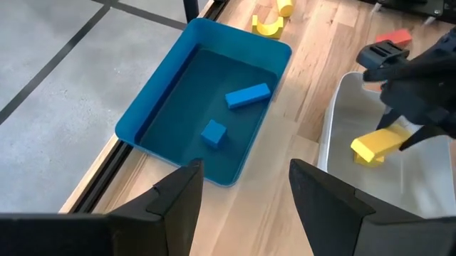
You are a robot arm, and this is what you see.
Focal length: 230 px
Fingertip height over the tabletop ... 24 cm
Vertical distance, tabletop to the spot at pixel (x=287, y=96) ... 0 cm
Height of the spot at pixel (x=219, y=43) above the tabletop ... 3 cm
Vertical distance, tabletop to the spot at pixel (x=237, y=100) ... 2 cm
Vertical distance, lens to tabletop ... 35 cm
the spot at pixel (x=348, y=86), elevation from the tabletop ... 6 cm
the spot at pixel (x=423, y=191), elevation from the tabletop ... 4 cm
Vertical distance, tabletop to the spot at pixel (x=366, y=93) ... 5 cm
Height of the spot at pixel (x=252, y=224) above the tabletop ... 0 cm
